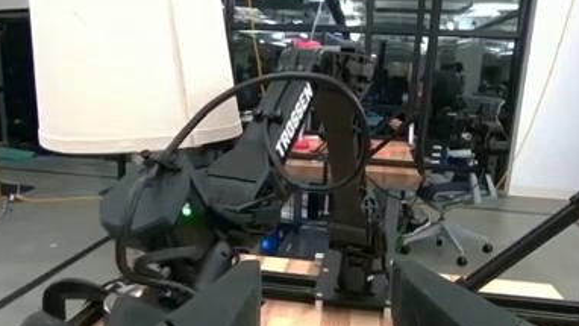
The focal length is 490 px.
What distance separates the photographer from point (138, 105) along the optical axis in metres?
0.530

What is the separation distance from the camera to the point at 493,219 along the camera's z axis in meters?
3.691

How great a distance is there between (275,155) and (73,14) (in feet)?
0.859

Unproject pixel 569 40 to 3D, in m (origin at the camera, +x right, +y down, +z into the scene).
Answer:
(2.020, -0.882, 3.617)

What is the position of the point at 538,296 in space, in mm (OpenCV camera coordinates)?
(404, 216, 782)

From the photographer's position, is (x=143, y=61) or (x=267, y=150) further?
(x=143, y=61)

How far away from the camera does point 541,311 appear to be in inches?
28.78

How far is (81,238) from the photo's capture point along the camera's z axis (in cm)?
342.8

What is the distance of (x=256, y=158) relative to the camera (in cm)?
44.9

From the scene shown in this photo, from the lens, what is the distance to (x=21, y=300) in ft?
8.120

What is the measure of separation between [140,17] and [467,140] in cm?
186.7

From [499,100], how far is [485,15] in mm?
667

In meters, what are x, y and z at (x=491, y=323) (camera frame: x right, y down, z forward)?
(0.030, 0.024, 0.072)

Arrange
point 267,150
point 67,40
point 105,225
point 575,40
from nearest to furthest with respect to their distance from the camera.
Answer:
point 105,225, point 267,150, point 67,40, point 575,40

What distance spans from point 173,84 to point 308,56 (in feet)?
0.488

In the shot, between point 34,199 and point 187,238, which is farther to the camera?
point 34,199

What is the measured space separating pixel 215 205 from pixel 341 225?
372 mm

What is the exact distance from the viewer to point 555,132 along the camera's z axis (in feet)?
12.219

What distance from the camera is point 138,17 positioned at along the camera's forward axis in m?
0.519

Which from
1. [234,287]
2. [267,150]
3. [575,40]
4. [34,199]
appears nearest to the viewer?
[234,287]

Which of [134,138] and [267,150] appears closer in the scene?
[267,150]

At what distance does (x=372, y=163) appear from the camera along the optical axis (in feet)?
6.704

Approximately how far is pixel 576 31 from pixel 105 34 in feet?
12.800
